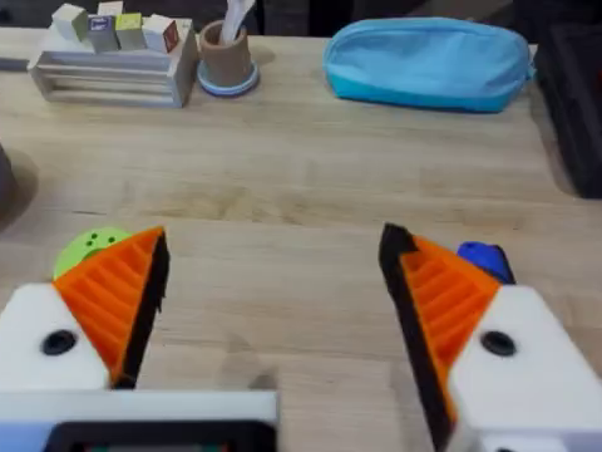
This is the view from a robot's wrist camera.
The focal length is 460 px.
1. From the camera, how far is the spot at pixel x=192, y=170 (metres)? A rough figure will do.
About 0.52m from the camera.
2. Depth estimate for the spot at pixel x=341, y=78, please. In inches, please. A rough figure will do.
Approximately 22in.
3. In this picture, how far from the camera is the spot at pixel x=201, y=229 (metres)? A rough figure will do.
The spot at pixel x=201, y=229 sits about 0.48m away.
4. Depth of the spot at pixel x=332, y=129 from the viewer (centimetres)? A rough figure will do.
The depth is 56cm.
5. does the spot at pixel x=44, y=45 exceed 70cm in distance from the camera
No
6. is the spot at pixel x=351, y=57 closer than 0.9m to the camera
Yes
